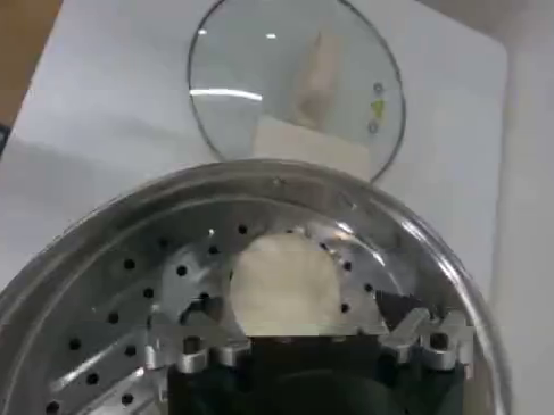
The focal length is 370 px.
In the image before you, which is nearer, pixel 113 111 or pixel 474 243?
pixel 113 111

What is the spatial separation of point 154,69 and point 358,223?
30.9cm

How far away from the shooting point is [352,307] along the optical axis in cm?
27.2

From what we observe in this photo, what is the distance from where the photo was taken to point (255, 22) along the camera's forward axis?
1.531ft

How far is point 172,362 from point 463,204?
48.6 cm

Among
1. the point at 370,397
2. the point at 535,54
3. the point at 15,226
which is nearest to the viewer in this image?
the point at 370,397

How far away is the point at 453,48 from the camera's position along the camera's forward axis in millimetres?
552

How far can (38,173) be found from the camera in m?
0.371

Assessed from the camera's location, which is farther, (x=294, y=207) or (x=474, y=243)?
(x=474, y=243)

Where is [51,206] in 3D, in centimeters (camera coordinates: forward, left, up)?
(36.8, 22.2, 0.1)

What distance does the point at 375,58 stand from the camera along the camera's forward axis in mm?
501

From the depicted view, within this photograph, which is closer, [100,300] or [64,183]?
[100,300]

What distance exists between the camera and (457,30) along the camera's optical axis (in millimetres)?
562

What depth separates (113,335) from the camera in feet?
0.742

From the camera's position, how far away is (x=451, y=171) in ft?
1.671

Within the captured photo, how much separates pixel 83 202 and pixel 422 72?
46.9 centimetres

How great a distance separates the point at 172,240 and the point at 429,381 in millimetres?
178

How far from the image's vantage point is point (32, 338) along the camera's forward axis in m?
0.208

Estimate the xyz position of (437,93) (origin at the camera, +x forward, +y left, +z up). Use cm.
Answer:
(52.7, -23.0, 16.3)

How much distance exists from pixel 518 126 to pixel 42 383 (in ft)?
2.072

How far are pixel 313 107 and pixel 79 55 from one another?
260 mm

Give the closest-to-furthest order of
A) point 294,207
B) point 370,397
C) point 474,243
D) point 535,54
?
point 370,397 → point 294,207 → point 474,243 → point 535,54

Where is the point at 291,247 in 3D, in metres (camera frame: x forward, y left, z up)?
(0.223, -0.009, -0.024)
